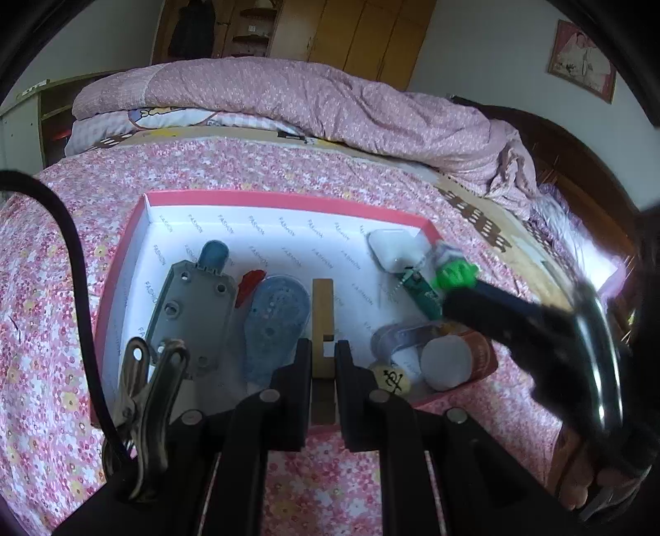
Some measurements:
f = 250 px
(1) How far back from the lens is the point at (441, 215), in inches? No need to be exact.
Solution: 16 inches.
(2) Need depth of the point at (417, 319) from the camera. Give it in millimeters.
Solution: 206 millimeters.
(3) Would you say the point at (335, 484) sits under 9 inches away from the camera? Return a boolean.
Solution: True
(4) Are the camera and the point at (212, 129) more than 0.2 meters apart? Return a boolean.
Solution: True
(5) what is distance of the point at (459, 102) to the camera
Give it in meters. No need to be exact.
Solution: 1.54 meters.
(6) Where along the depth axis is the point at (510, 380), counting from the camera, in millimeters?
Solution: 198 millimeters.
